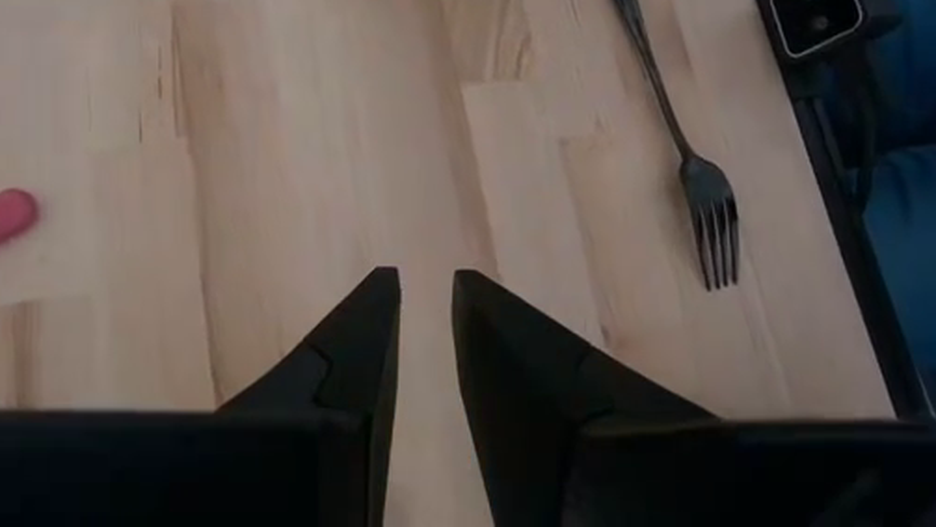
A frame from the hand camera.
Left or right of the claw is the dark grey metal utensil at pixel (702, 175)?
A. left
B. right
B
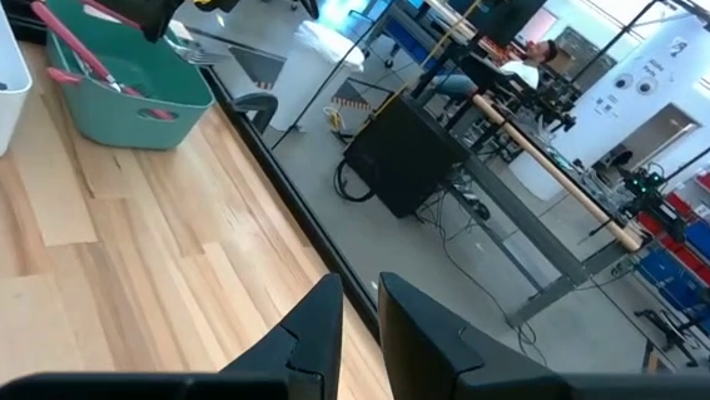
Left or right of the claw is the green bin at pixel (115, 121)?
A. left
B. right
A
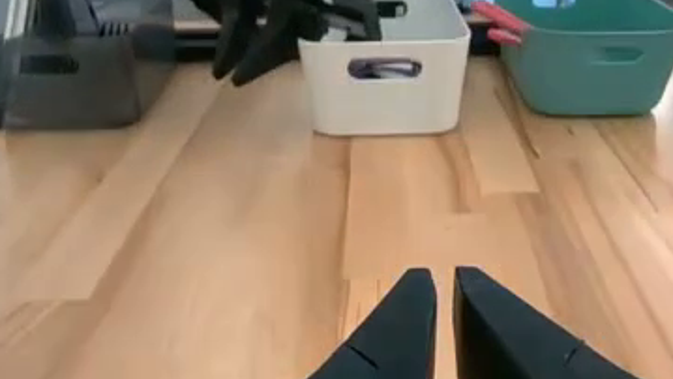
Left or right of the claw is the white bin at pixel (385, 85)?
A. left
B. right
A
